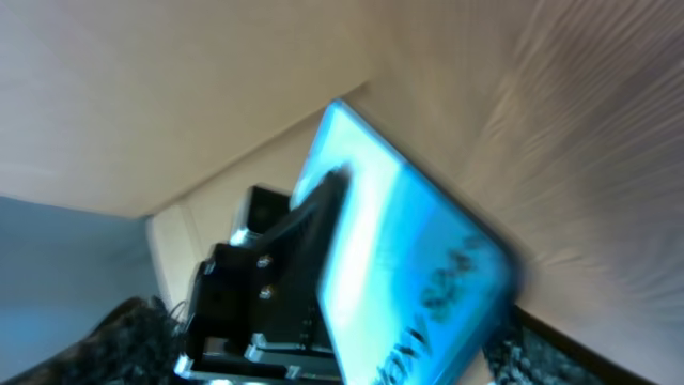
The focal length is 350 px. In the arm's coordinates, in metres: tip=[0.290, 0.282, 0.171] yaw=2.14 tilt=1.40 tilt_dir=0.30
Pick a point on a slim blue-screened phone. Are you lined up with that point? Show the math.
Slim blue-screened phone: pixel (419, 285)
Spot straight below the gripper: (425, 266)
Offset right in the picture: about 0.004 m
Offset up in the picture: about -0.001 m
Picture right, in the arm's axes = (cos(yaw), sin(yaw)) = (cos(2.14), sin(2.14)) = (-0.539, 0.842)
Picture up, in the arm's axes = (-sin(yaw), cos(yaw)) = (-0.842, -0.539)
Move = offset right * picture right + offset up * picture up = 0.004 * (-0.539, 0.842) + (-0.001) * (-0.842, -0.539) = (-0.001, 0.004) m
Target = tip + move = (0.290, 0.282) + (-0.001, 0.004) = (0.289, 0.286) m
Distance to move = sqrt((-0.001)^2 + 0.004^2) = 0.004 m
Lined up (within 0.02 m)? 0.004 < 0.02, so yes
